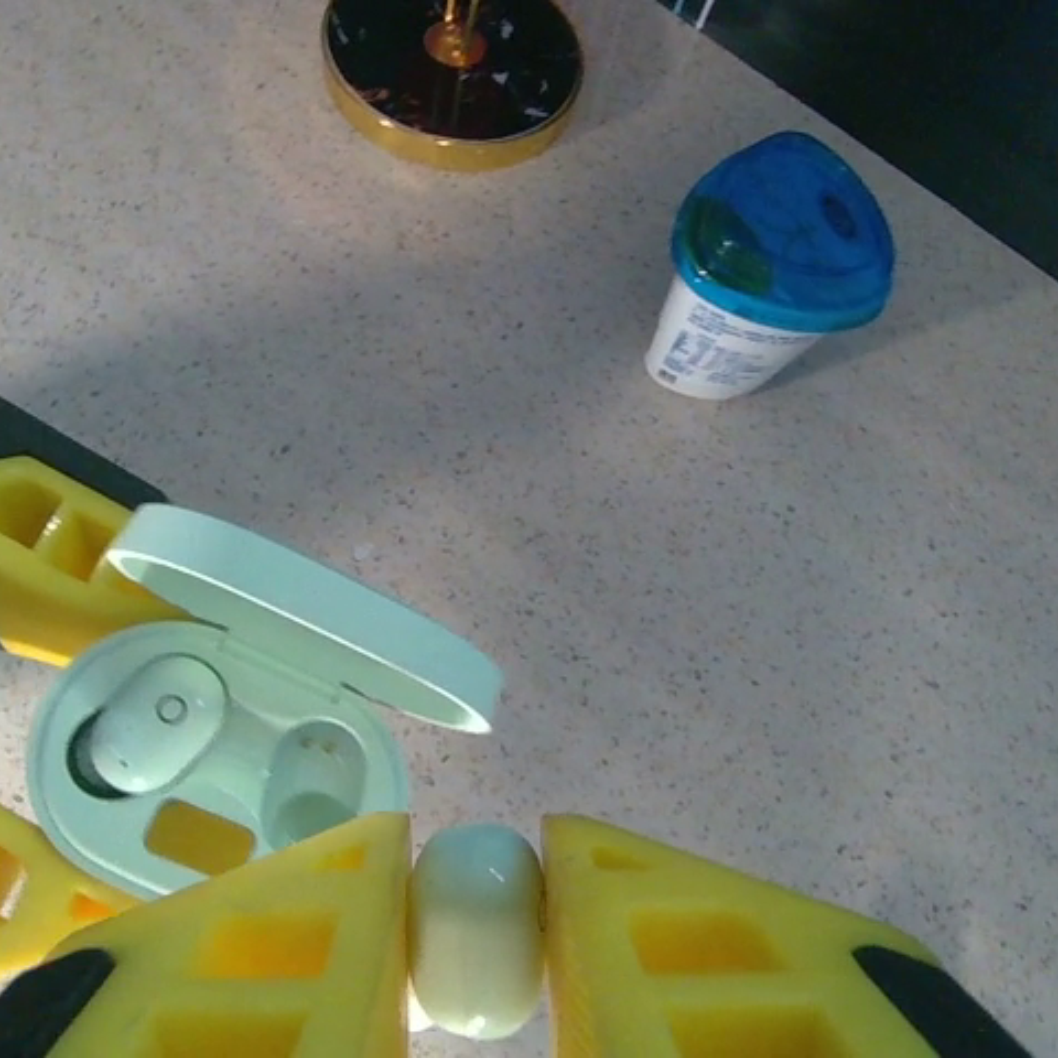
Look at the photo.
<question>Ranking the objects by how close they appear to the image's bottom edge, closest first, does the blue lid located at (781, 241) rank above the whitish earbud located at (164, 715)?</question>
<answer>no</answer>
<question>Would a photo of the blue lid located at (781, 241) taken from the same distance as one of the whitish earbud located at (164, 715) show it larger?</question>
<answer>yes</answer>
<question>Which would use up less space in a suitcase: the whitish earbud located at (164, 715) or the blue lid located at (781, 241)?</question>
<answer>the whitish earbud</answer>
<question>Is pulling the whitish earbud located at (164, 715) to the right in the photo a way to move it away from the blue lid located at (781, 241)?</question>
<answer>no</answer>
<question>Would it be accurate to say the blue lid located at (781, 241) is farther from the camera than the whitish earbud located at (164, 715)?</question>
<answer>yes</answer>
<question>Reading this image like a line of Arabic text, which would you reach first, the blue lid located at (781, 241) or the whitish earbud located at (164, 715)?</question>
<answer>the blue lid</answer>
